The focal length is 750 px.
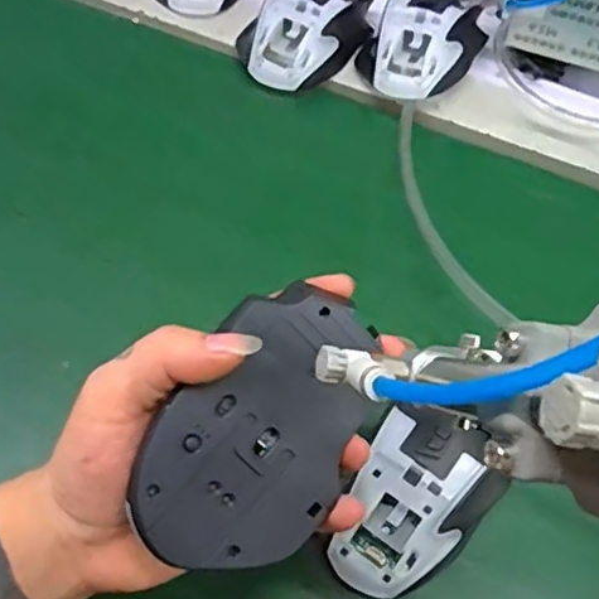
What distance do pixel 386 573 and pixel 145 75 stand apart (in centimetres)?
37.1

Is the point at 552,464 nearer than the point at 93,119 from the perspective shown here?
Yes

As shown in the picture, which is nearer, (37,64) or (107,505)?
(107,505)

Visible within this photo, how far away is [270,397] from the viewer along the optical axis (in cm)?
28.4

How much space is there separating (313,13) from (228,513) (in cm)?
36.6

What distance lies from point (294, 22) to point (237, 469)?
0.35 meters

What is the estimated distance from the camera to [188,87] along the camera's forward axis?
0.53m

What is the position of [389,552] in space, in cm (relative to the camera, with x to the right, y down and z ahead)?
(4.3, 12.3, 36.0)

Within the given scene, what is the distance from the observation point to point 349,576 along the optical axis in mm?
356

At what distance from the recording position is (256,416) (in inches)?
11.05

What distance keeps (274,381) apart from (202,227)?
234mm

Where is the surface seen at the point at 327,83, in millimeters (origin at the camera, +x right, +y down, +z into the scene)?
(19, -151, 524)

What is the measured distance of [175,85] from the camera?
0.53 meters

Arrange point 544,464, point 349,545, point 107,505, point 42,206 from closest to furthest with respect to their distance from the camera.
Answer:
point 544,464, point 107,505, point 349,545, point 42,206

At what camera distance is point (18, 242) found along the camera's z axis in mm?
470

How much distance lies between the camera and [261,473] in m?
0.28

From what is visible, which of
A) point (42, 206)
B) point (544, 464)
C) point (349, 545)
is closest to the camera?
point (544, 464)

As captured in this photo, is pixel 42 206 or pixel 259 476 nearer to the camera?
pixel 259 476

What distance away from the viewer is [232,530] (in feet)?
0.90

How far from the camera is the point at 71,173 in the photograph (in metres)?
0.50

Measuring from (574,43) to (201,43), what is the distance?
259mm

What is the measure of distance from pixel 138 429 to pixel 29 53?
36.4 centimetres

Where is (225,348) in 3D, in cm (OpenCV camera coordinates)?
(-2.6, 1.7, 26.1)
